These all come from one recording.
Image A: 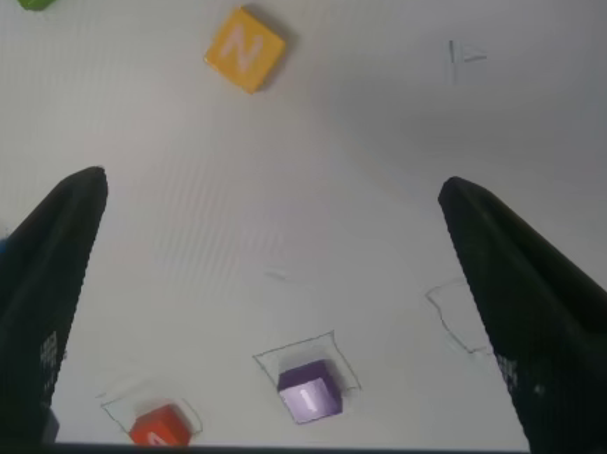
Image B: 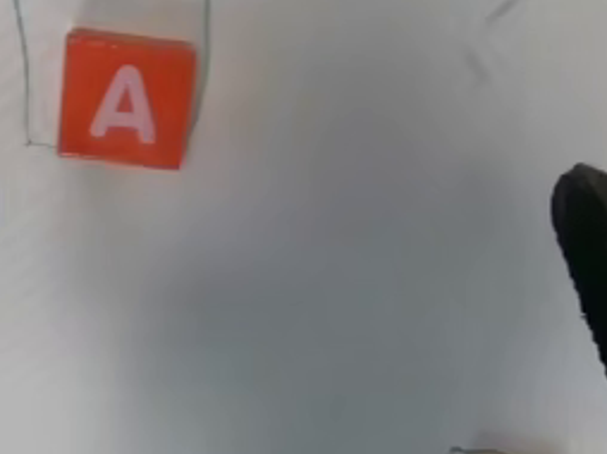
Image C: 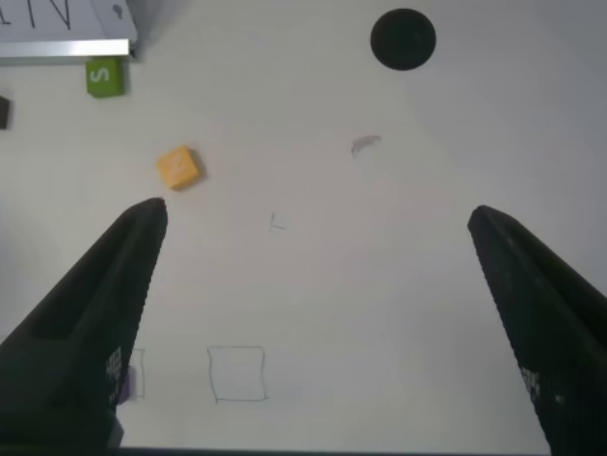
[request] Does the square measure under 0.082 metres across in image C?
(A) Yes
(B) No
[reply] (A) Yes
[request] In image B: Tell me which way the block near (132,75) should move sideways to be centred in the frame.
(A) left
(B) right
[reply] (B) right
